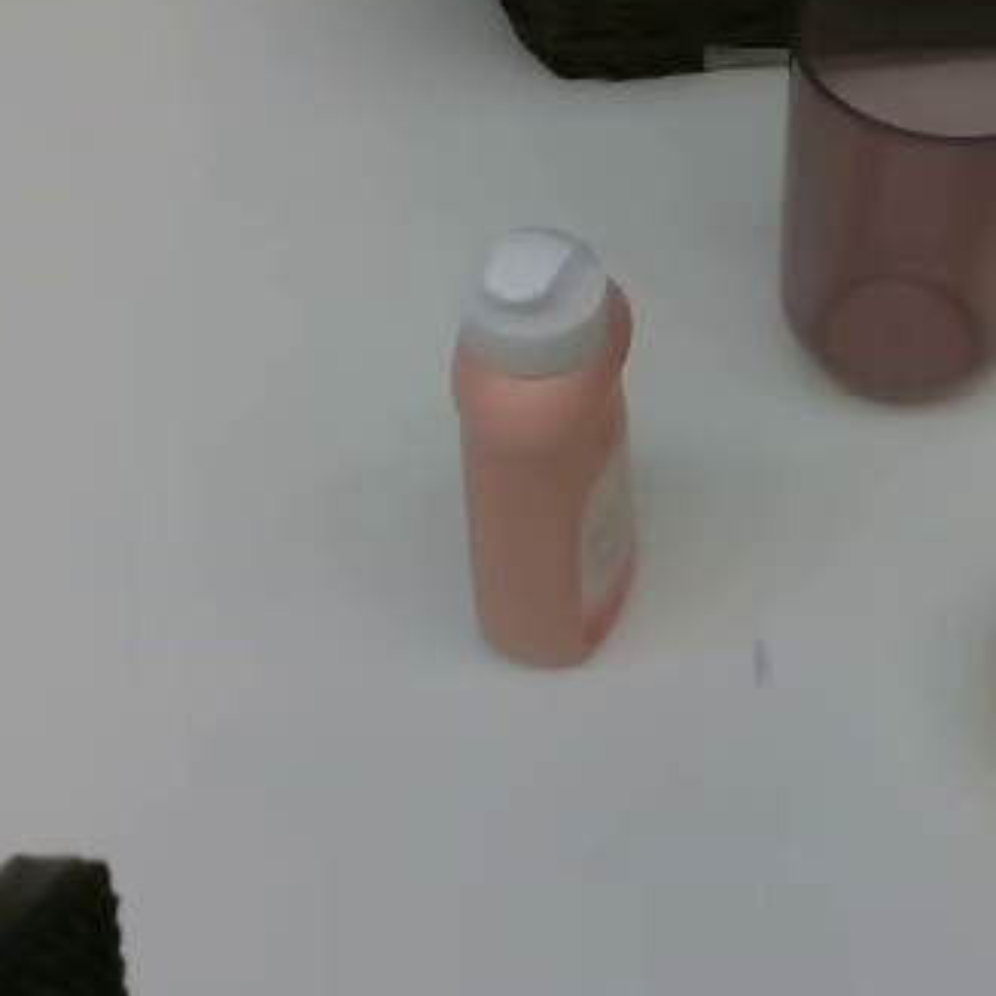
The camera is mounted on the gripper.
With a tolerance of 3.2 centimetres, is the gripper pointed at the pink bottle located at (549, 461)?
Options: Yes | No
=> No
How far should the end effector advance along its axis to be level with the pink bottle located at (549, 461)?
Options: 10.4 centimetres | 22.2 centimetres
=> 22.2 centimetres
